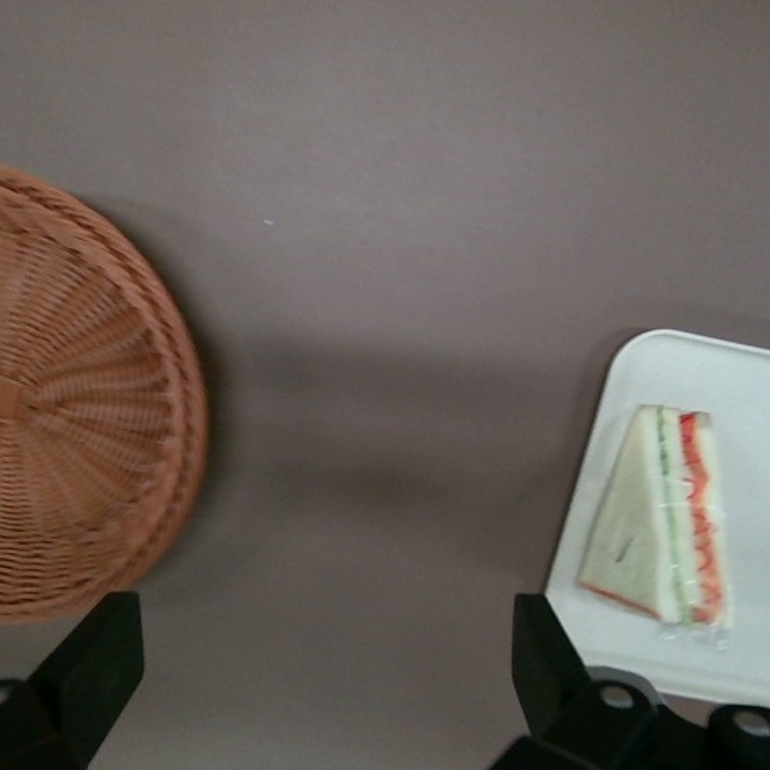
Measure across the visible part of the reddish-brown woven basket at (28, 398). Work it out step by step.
True size: about 28.2 cm
Edges: (29, 177), (29, 619)
Size in pixels = 619 - 177 = 442 px
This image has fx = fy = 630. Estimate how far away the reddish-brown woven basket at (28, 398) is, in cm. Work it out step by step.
Depth = focal length * true size / size in pixels = 630 * 28.2 / 442 = 40.2 cm
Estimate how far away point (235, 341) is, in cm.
42.9
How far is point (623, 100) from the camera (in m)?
0.393
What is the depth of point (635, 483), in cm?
41.9
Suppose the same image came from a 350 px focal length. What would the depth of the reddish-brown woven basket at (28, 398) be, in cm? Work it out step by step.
Depth = focal length * true size / size in pixels = 350 * 28.2 / 442 = 22.3 cm
